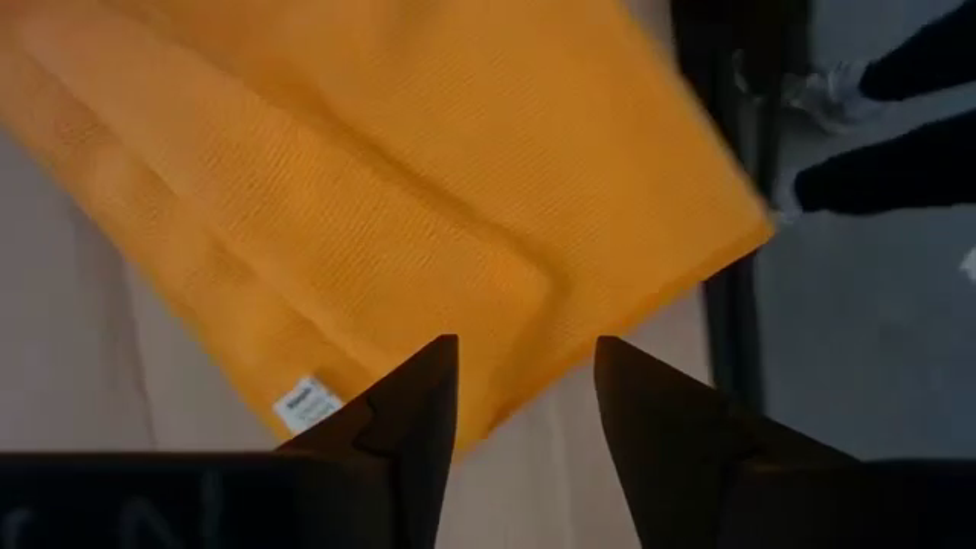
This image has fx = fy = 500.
Prompt: How much more must the gripper move forward for its fingers to be level with the white label located at (310, 404)? No need to be exact. Tell me briefly.
Response: Still 4 cm.

Prompt: Measure how far the white label located at (310, 404) sits above or below the gripper's centerline in the wrist view. No need to be exact. Tell me briefly.
Response: A correction of 4 cm down.

Prompt: How far is the white label located at (310, 404) laterally from where the fingertips are? No need to be exact. Tell me briefly.
Response: About 7 cm to the left.

